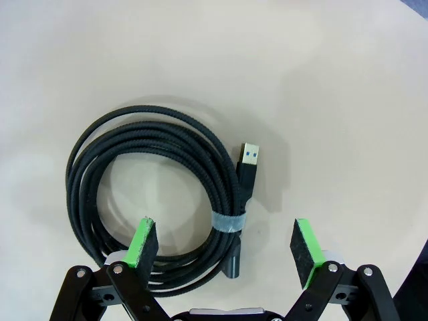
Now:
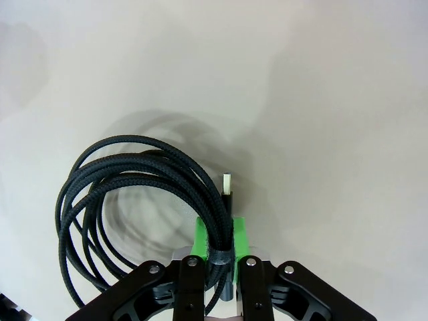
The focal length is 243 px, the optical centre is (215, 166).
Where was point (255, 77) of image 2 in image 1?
out of view
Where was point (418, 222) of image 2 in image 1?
[51, 241]
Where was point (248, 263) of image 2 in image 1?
on the gripper
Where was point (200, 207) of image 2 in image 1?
moved
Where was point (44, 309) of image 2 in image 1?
out of view
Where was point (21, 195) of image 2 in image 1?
out of view
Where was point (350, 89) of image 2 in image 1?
out of view
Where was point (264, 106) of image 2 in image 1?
out of view
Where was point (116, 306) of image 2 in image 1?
on the gripper
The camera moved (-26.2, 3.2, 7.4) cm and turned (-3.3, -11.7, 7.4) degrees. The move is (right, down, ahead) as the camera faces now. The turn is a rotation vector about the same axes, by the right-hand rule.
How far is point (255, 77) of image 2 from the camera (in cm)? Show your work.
In image 1: out of view, so can't triangulate
Depth ≈ 13.4 cm
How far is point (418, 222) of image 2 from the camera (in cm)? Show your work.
In image 1: (51, 241)
Lens distortion: too large to triangulate
Depth ≈ 13.8 cm
